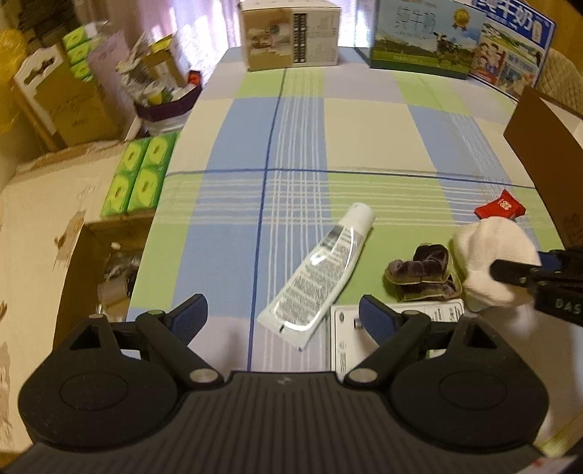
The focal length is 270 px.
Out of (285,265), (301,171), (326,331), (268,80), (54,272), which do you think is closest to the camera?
(326,331)

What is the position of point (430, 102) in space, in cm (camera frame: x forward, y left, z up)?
(40.1, -26.5, 23.6)

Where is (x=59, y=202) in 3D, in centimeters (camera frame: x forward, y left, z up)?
(68.7, 76.5, 10.0)

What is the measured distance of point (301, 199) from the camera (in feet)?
0.93

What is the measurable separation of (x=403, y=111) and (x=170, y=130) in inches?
33.19

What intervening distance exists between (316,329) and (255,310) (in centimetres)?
5.3

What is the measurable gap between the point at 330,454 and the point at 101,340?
0.242 ft

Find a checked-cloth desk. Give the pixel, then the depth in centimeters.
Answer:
(292, 139), 34.0 centimeters

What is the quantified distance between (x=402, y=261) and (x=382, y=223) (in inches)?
2.90

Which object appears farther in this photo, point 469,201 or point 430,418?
point 469,201

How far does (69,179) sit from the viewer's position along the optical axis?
742 millimetres

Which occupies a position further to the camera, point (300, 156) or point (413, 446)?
point (300, 156)

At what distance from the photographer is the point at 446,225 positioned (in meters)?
0.26

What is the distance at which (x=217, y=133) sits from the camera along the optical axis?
35.3cm

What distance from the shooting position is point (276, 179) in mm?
302

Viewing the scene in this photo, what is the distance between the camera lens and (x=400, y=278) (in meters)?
0.19

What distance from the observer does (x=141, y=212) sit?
0.51m

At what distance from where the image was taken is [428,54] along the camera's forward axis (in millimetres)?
430
